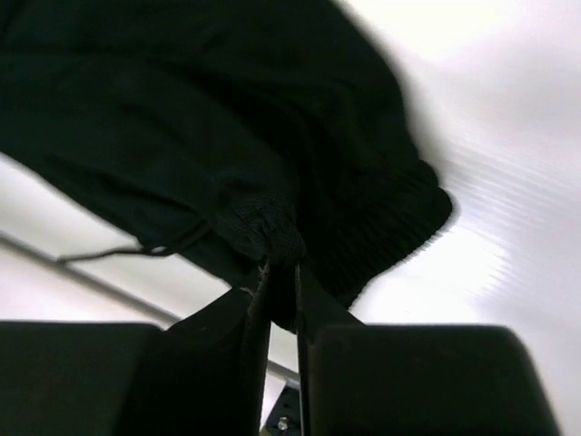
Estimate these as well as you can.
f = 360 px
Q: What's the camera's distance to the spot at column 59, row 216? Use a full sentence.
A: From where the picture was taken, the spot at column 59, row 216 is about 333 millimeters away.
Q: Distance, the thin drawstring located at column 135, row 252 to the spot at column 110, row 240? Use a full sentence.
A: Going straight from the thin drawstring located at column 135, row 252 to the spot at column 110, row 240 covers 33 millimeters.
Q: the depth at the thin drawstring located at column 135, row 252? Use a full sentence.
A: From the viewpoint of this photo, the thin drawstring located at column 135, row 252 is 316 millimeters away.
